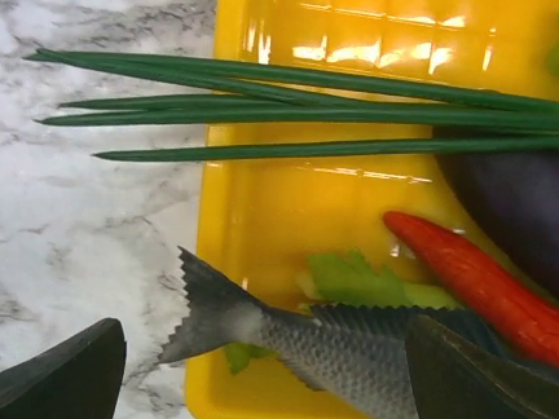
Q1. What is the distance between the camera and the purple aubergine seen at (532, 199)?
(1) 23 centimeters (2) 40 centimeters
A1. (1)

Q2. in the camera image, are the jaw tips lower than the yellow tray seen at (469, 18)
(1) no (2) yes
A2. (2)

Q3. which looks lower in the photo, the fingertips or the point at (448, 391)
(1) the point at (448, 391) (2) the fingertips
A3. (1)

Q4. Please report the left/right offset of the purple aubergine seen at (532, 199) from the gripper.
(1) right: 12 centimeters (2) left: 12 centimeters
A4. (1)

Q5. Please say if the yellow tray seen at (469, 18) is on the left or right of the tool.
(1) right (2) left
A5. (1)

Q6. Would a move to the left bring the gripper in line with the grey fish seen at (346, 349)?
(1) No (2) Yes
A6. (1)

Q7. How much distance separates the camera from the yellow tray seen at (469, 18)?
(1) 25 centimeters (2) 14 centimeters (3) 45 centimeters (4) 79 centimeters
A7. (1)

